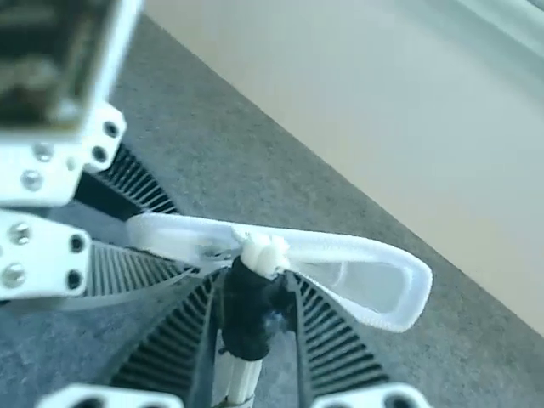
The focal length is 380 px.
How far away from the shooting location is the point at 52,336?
0.777ft

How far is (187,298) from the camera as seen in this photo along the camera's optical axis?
4.28 inches

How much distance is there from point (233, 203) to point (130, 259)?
9.56 inches

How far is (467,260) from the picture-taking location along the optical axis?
20.45 inches

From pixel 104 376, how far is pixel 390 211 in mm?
497

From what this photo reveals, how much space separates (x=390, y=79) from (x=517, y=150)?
167mm

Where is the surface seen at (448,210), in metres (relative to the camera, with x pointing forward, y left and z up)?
(0.508, -0.219, -0.008)

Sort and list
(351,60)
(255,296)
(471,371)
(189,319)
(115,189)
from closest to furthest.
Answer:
(189,319) → (255,296) → (115,189) → (471,371) → (351,60)

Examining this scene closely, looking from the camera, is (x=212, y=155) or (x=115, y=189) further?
(x=212, y=155)

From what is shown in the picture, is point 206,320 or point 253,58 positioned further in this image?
point 253,58

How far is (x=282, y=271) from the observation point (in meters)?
0.127

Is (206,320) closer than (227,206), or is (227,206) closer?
(206,320)

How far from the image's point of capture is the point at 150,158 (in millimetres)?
394

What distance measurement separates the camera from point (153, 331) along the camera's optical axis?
92mm

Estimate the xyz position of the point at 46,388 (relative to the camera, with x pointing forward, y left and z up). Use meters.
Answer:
(0.216, 0.134, -0.104)

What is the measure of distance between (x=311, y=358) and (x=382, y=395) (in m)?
0.018

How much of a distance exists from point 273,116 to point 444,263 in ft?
1.037

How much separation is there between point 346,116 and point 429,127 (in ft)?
0.346

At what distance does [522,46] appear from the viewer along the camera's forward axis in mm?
403

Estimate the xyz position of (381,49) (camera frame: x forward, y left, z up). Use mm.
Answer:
(458, -117, 184)

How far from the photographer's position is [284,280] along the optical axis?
0.405ft

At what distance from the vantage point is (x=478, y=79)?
43.2 centimetres

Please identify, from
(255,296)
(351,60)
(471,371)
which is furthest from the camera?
(351,60)
